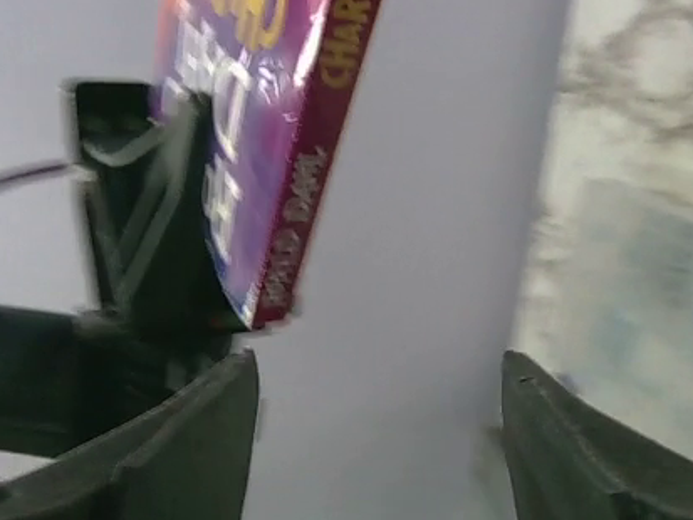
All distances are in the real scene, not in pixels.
[request] Please compute the straight-line distance between the spot at pixel (x=564, y=395) and the spot at pixel (x=338, y=286).
[reply] 59.2 centimetres
[request] Camera-to-spot at pixel (x=182, y=478) range?
[reply] 9.8 centimetres
[request] Camera distance of the spot at pixel (x=54, y=182)?
[reply] 66.7 centimetres
